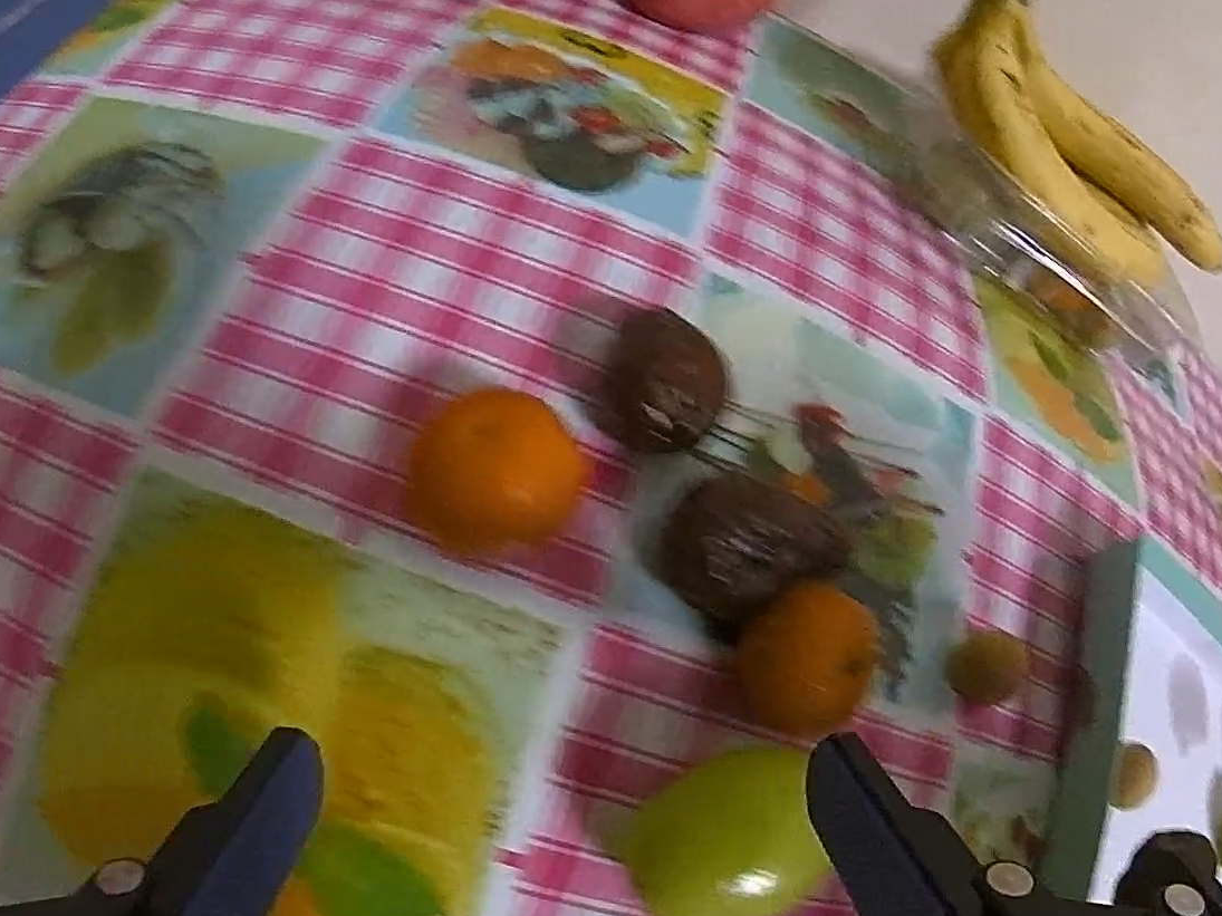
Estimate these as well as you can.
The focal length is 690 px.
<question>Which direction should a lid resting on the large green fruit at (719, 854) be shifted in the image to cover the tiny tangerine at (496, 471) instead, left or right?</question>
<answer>Left</answer>
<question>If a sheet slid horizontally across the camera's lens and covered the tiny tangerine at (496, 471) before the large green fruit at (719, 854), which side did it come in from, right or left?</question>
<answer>Left</answer>
